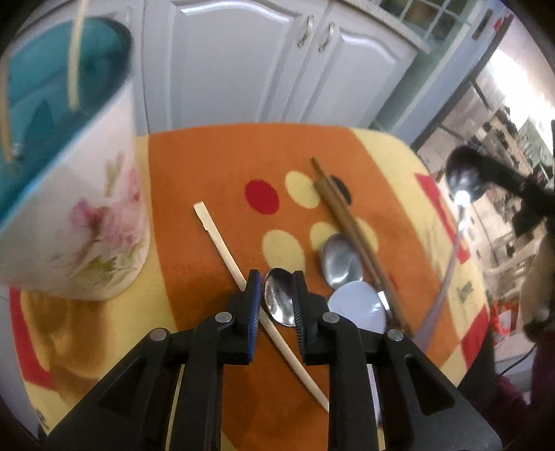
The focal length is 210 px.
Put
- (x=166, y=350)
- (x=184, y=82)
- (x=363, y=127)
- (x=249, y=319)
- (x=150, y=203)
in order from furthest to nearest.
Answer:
(x=363, y=127) > (x=184, y=82) > (x=150, y=203) > (x=249, y=319) > (x=166, y=350)

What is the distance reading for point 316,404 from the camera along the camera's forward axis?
0.11 metres

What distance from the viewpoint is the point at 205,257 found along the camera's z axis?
142 mm

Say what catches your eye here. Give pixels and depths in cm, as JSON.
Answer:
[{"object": "pale chopstick", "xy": [222, 243], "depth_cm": 14.8}, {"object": "white spoon bowl", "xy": [357, 307], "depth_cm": 14.4}, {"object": "orange-and-yellow cloth", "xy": [208, 167], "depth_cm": 17.9}, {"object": "steel spoon", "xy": [279, 300], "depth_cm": 13.6}]

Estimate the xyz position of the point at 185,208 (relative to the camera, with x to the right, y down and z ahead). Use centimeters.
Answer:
(-6.9, -1.5, 15.5)

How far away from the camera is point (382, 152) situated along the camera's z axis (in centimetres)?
27.3

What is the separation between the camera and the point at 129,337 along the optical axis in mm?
101

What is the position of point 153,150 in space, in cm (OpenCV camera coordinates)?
(-11.6, -7.4, 17.3)

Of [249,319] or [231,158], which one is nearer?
[249,319]

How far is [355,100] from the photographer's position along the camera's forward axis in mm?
672

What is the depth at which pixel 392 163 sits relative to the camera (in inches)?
10.56

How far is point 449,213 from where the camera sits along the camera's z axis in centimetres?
26.4

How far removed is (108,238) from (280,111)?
0.71 metres

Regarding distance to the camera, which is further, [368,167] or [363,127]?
[363,127]

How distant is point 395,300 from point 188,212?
0.18 metres

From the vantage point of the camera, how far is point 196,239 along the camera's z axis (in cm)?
14.6

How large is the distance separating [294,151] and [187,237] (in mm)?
141

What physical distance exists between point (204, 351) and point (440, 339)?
236 mm
